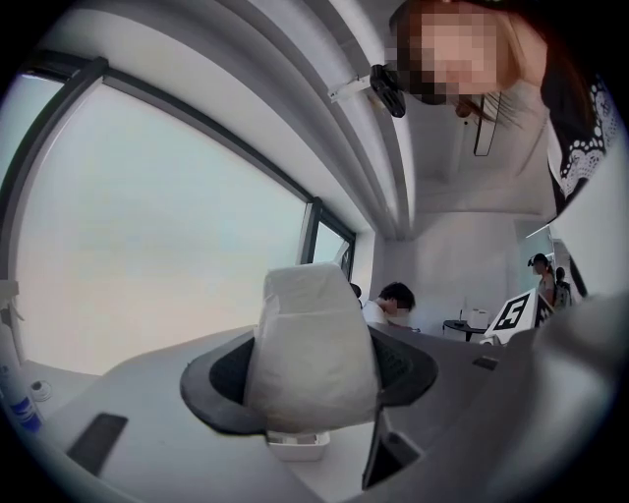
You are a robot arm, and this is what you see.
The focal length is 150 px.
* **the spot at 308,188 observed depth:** 110.8 cm.
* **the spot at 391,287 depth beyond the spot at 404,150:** 36.6 cm.
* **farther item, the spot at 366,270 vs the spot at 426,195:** The spot at 426,195.
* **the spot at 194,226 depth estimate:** 58.3 cm.
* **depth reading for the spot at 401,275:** 227.3 cm.
